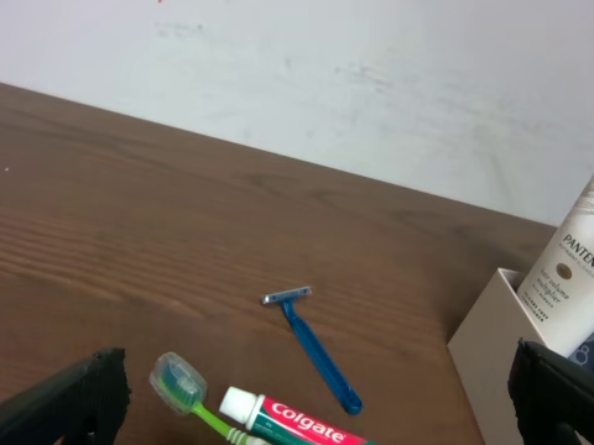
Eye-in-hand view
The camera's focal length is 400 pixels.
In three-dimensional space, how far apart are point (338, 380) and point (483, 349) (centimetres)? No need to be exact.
11
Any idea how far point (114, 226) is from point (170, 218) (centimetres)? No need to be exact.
5
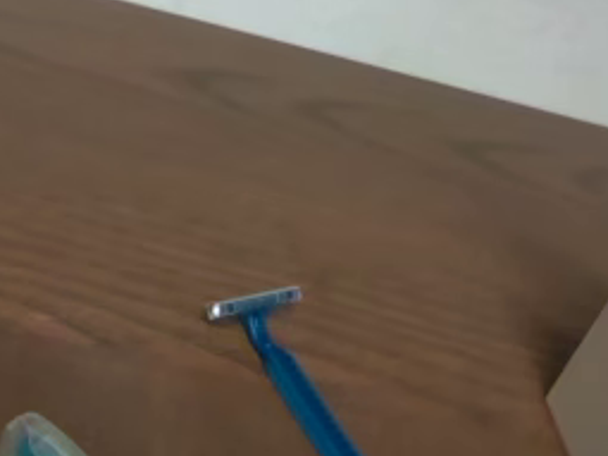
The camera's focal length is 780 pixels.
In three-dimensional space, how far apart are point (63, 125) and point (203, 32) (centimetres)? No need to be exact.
18
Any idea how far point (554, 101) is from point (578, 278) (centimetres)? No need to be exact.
23
